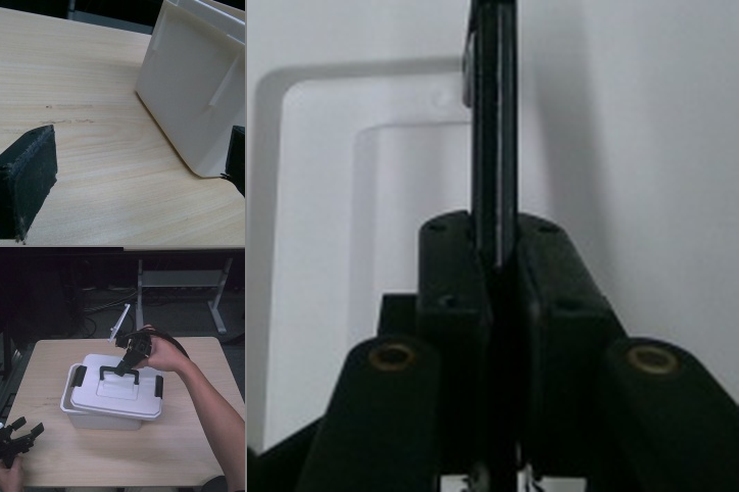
Prompt: If you measured straight from the thin black handle at pixel (494, 120) to the lid at pixel (696, 133) with a ruler, what would you get?
Response: About 0.047 m, straight-line.

Prompt: What is the distance between the camera and the thin black handle at pixel (494, 120)?
Response: Roughly 0.091 m.

Prompt: Range to the lid at pixel (696, 133)?
Response: Roughly 0.118 m from the viewpoint.

Prompt: Camera-to-point (436, 81) range?
Response: Approximately 0.130 m.

Prompt: How far does point (541, 84) sit from point (428, 291)?
Response: Roughly 0.063 m in a straight line.

Prompt: how far away is point (696, 302) from point (408, 186)
Response: They're about 0.061 m apart.

